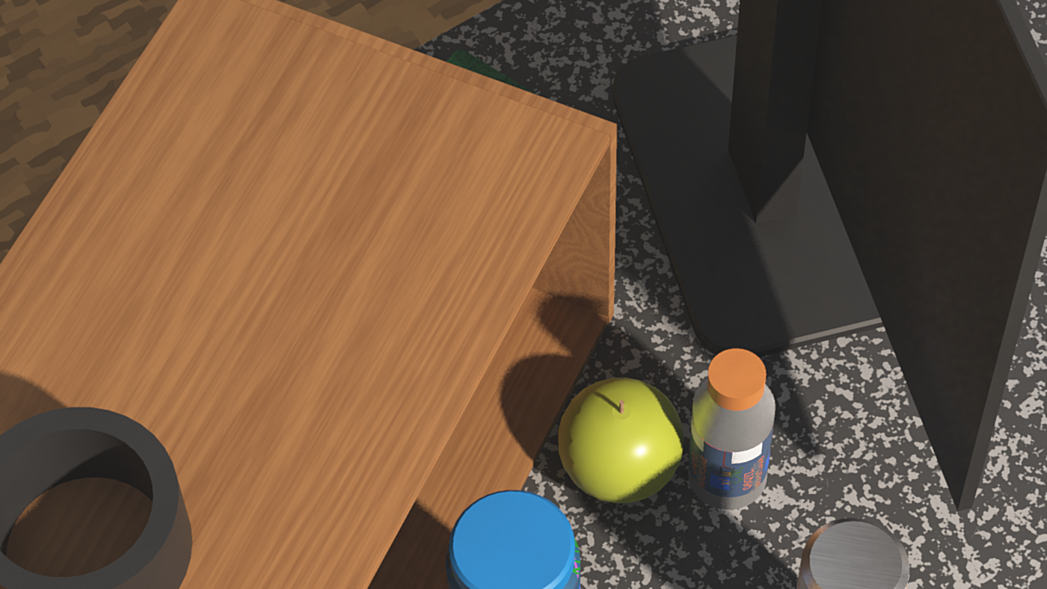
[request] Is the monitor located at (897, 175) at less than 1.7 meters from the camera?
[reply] Yes
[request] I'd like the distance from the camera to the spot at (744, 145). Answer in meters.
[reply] 1.51 meters
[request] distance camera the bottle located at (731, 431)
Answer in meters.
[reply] 1.37 meters
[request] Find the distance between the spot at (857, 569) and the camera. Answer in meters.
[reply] 1.27 meters
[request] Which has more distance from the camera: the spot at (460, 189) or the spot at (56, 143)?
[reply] The spot at (56, 143)
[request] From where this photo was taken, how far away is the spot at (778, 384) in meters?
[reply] 1.49 meters
